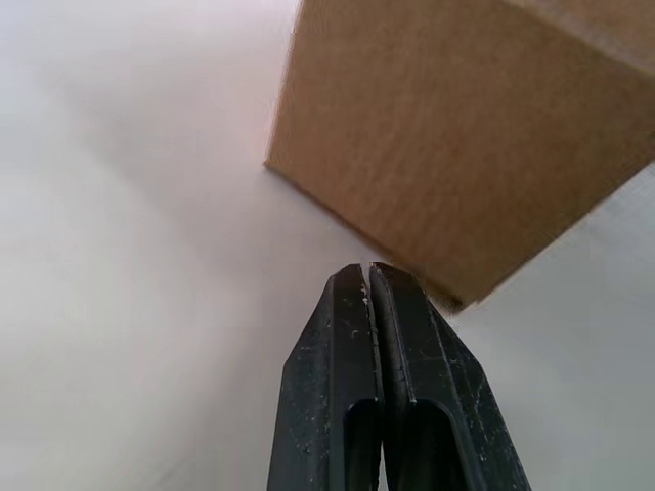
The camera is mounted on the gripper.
How far would I have to move to get from the surface at 238,365 to the surface at 257,196 in a straight line?

1.8 inches

Check the photo: how much farther is the surface at 238,365 than the surface at 386,392?

1.0 inches

Looking at this photo, what's the depth of the surface at 286,143?

4.1 inches

Which has the lower depth value, the surface at 257,196 or the surface at 339,104?

the surface at 339,104

